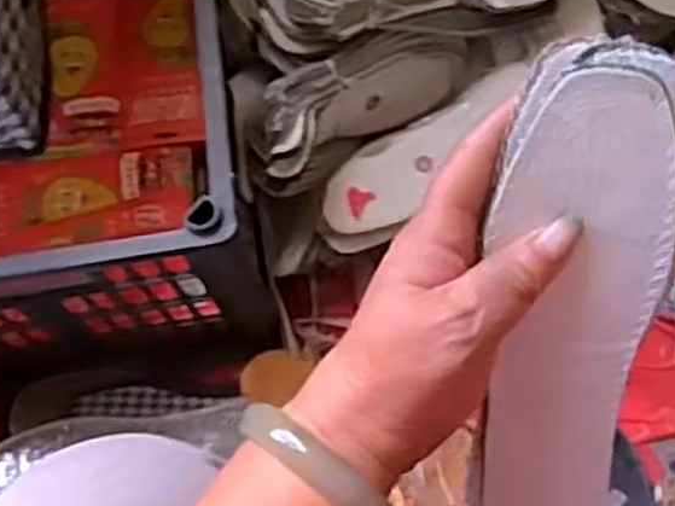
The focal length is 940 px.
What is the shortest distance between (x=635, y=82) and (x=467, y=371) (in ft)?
0.375

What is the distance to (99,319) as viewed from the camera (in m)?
0.809

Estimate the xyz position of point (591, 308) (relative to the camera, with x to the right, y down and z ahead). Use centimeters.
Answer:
(9.6, 2.1, 34.8)

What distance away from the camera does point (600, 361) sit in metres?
0.359

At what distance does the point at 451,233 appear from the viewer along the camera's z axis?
1.087ft

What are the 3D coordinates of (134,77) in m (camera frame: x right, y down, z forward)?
(-0.200, -0.175, 0.961)

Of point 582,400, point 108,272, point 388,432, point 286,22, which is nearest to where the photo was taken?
point 388,432

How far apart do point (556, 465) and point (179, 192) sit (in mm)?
583

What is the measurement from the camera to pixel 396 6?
2.792ft

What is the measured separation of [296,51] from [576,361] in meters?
0.528

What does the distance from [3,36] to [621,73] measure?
0.461 m

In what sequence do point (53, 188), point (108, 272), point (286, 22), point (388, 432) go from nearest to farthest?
1. point (388, 432)
2. point (108, 272)
3. point (286, 22)
4. point (53, 188)

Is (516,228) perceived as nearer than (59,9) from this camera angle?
Yes

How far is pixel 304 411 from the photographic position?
0.341m

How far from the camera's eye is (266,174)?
82.3 cm

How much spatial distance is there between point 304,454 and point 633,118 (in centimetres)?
16.3

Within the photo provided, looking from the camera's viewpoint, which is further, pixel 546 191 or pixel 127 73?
pixel 127 73

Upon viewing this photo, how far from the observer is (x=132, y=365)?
0.871m

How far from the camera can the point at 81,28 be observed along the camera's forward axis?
3.253 ft

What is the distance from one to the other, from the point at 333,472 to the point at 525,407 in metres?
0.093

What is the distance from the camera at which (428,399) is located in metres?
0.320

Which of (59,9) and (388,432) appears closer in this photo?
(388,432)

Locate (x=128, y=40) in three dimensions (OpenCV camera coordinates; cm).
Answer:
(-21.2, -21.8, 98.6)
